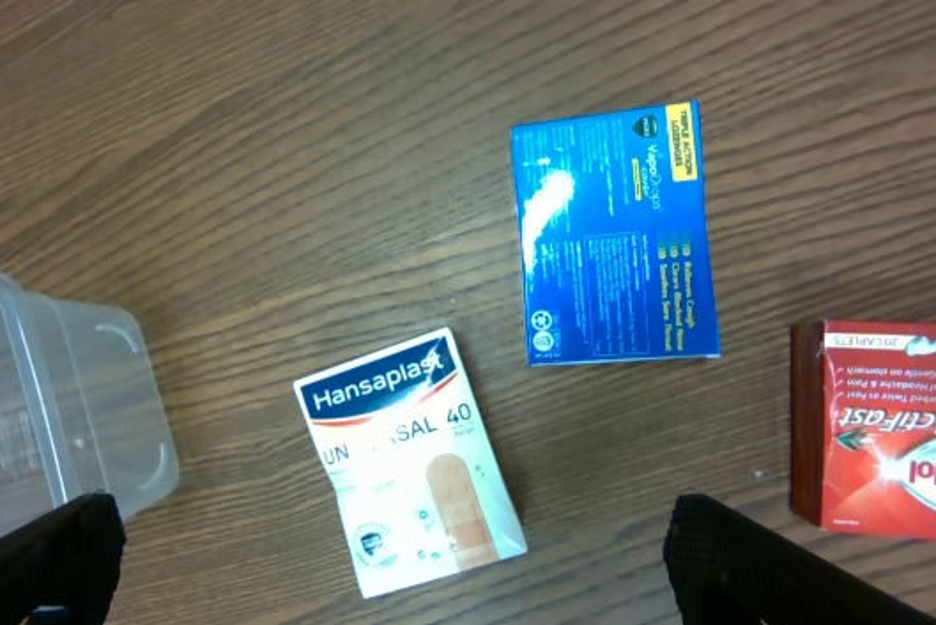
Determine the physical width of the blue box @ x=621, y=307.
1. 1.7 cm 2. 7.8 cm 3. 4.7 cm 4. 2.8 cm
2

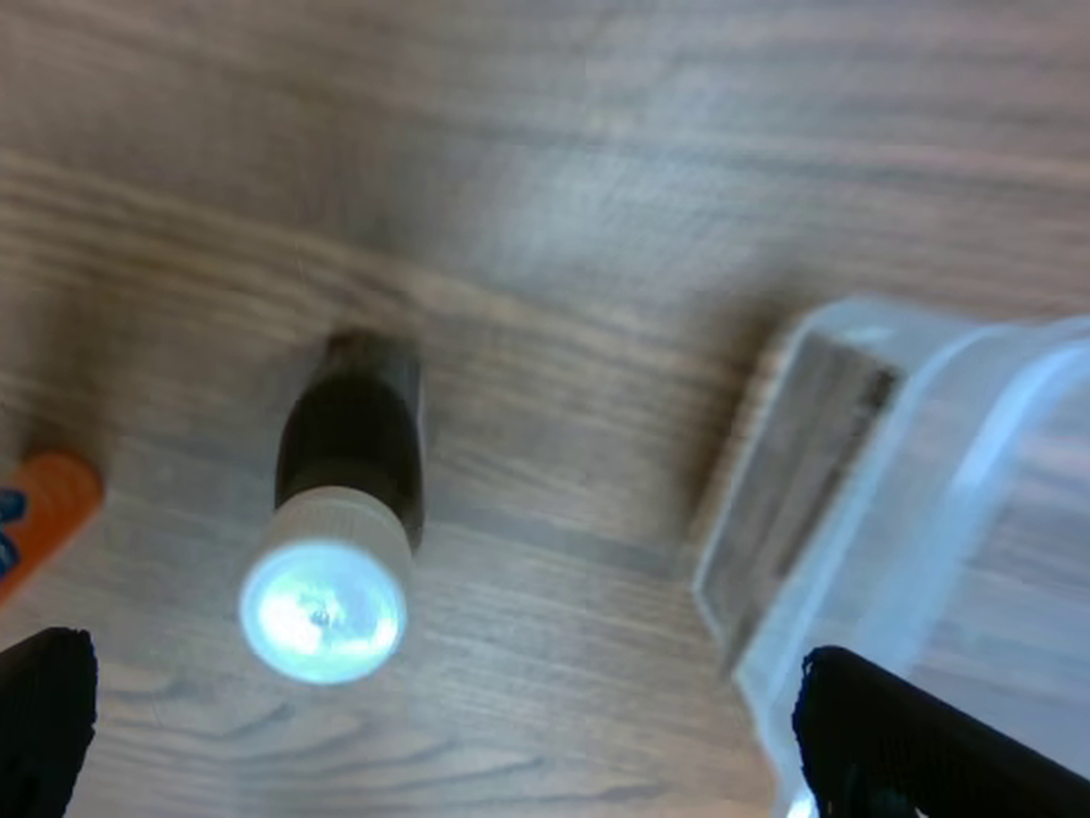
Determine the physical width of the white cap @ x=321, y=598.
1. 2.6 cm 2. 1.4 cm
1

